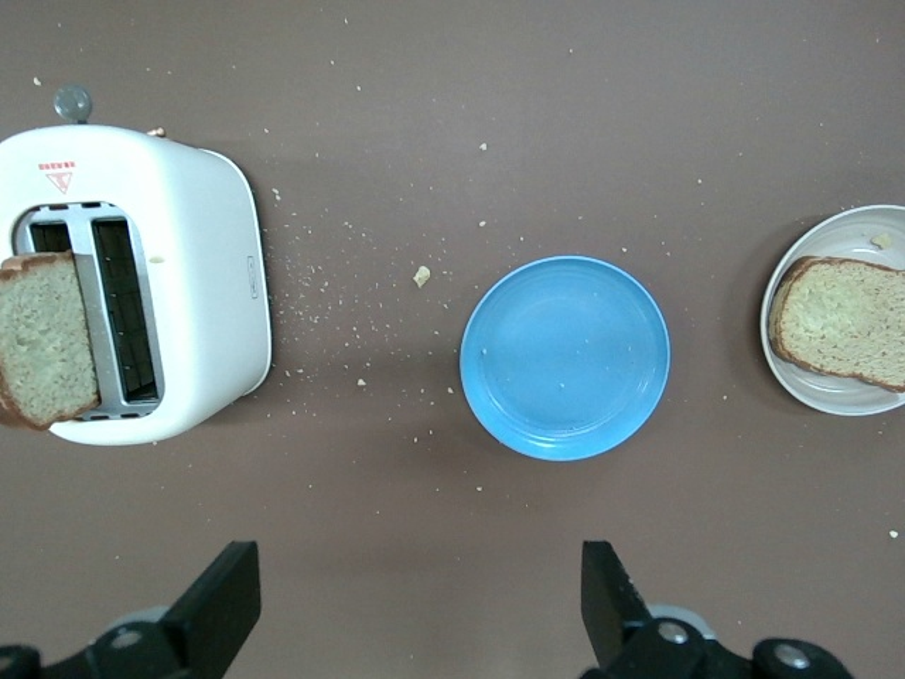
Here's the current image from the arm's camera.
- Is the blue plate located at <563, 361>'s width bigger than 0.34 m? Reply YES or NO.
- NO
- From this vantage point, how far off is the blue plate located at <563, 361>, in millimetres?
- Around 534 mm
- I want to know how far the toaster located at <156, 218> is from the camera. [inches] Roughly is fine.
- Around 14 in
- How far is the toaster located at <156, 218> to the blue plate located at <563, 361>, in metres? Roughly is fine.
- Around 0.36 m
